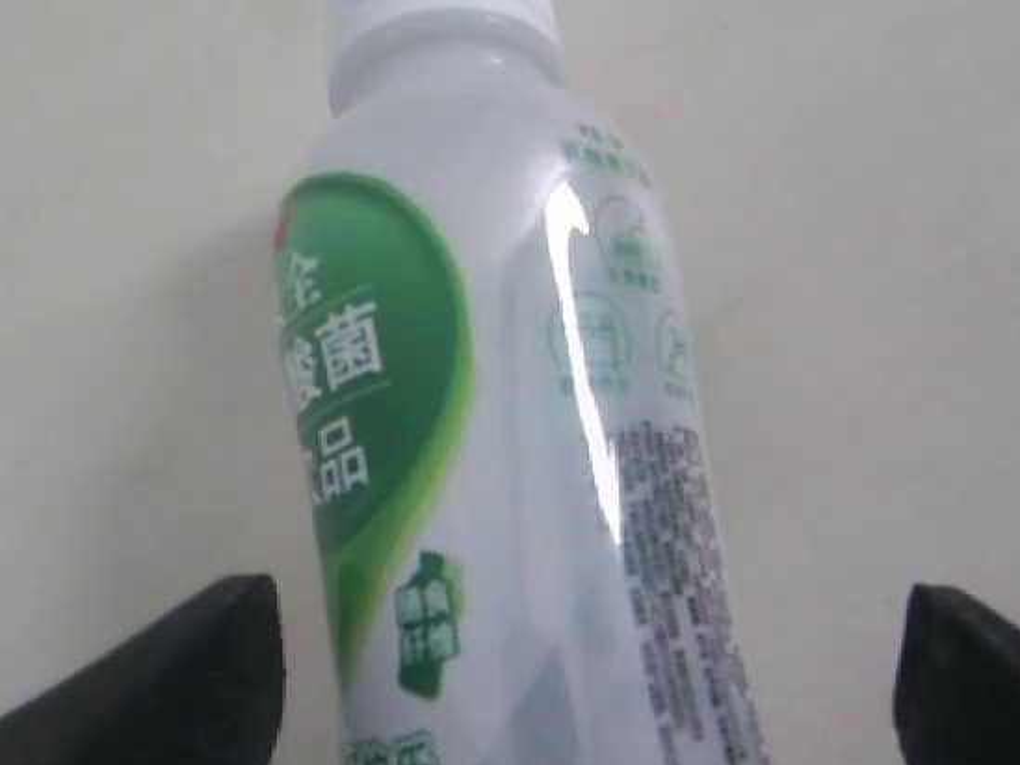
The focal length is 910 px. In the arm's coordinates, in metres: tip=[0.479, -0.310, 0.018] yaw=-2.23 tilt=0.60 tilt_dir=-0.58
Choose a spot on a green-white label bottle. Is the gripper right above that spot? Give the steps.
Green-white label bottle: at (502, 465)
Spot straight below the gripper: (603, 647)
Offset right in the image ≈ -0.012 m
Offset up in the image ≈ 0.021 m
Image right, in the arm's axes = (cos(yaw), sin(yaw)) = (cos(-2.23), sin(-2.23)) = (-0.612, -0.790)
Image up, in the arm's axes = (-sin(yaw), cos(yaw)) = (0.790, -0.612)
Move = offset right · image right + offset up · image up = -0.012 · (-0.612, -0.790) + 0.021 · (0.790, -0.612) = (0.024, -0.003) m
Goal = tip + move = (0.479, -0.310) + (0.024, -0.003) = (0.503, -0.313) m
Length of the move = √(0.024² + (-0.003)²) = 0.024 m
Lined up (within 0.02 m)? 0.024 ≥ 0.02, so no
